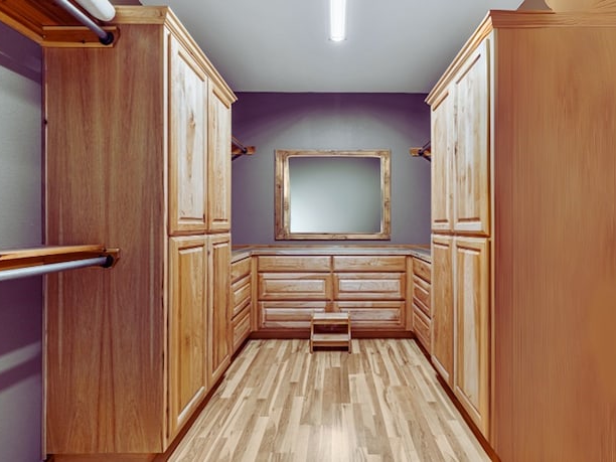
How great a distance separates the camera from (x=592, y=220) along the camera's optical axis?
1727mm

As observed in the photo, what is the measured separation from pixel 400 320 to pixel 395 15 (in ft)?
8.68

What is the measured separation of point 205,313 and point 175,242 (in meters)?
0.67

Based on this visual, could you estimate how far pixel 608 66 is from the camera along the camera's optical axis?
1711 millimetres

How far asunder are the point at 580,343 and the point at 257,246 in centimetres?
347

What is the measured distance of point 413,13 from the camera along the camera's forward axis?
9.96 ft

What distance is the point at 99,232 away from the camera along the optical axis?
186 centimetres

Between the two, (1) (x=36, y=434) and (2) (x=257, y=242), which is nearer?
(1) (x=36, y=434)

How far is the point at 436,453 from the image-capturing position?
204 centimetres

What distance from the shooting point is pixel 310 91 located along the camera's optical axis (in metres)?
4.71

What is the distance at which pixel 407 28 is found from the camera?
128 inches

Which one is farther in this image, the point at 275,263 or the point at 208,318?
the point at 275,263

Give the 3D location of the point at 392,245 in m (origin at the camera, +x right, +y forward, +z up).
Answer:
(0.94, 4.78, -0.16)

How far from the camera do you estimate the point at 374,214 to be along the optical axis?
4770mm

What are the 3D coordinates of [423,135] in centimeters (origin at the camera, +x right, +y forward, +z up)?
(129, 476, 107)

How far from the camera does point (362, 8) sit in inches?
117

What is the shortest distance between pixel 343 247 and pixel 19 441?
349 cm

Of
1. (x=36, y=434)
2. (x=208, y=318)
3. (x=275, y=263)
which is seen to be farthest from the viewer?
(x=275, y=263)

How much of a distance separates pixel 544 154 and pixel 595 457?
1.26m

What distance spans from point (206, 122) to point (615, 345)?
229 centimetres

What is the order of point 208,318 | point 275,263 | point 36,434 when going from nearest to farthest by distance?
point 36,434 → point 208,318 → point 275,263

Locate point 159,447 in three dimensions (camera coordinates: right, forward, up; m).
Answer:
(-0.65, 1.86, -0.94)

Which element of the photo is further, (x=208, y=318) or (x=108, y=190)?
(x=208, y=318)
